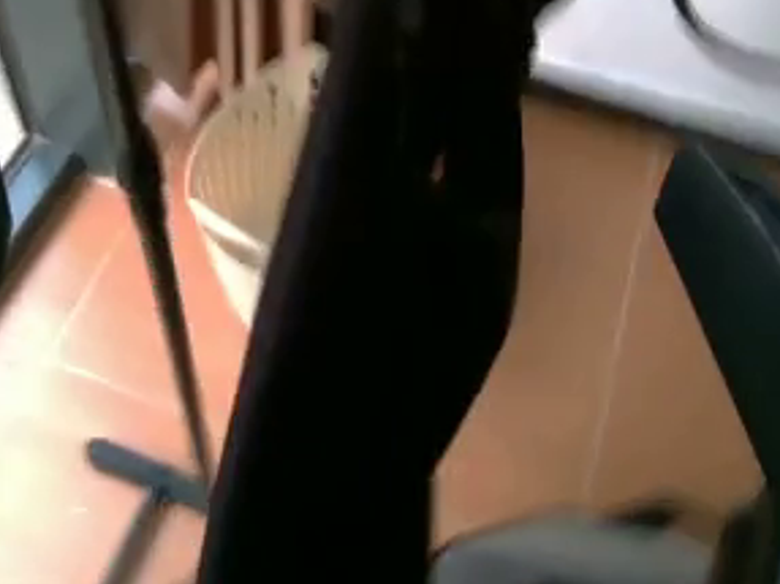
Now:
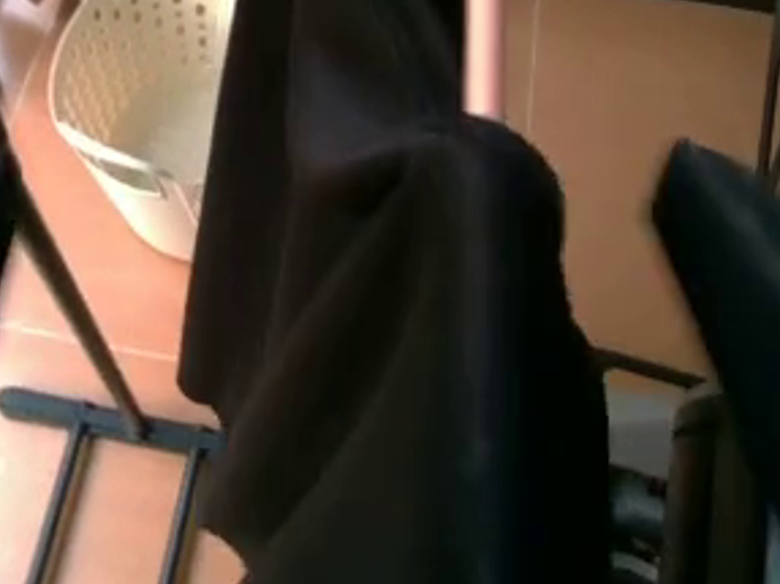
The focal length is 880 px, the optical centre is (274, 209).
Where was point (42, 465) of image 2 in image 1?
[115, 517]
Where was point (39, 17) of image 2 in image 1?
[184, 111]
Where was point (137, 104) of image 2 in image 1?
[260, 197]
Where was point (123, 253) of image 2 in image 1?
[226, 335]
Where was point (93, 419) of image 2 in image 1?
[172, 483]
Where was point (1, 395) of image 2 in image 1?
[91, 445]
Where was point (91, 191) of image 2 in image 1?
[207, 267]
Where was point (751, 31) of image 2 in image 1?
out of view
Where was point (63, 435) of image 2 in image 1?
[141, 493]
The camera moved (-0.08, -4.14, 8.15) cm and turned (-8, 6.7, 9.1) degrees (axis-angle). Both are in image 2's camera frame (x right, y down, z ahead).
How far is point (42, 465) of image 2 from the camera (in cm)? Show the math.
Same point in image 1: (115, 517)
Lens distortion: small
Without the rotation = (115, 517) rotated by (8, -6.7, -9.1) degrees = (56, 419)
Disparity in y = 419 - 465 = -46 px
Pixels from centre = 419 - 209 = 210 px
Depth = (focal length · move down - pixels from centre · move ahead) / disparity = (880 · (-4.14) - 210 · 8.15) / (-46) = (-3643.2 - 1711.5) / (-46) = -5354.7 / (-46) = 116.4 cm
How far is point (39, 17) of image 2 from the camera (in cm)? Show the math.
Same point in image 1: (184, 111)
Lens distortion: small
Without the rotation = (184, 111) rotated by (8, -6.7, -9.1) degrees = (50, 6)
Disparity in x = 50 - 39 = 11 px
Pixels from centre = 50 - 274 = -224 px
Depth = (focal length · move right - pixels from centre · move ahead) / disparity = (880 · (-0.08) - (-224) · 8.15) / 11 = (-70.4 - (-1825.6)) / 11 = 1755.2 / 11 = 159.6 cm
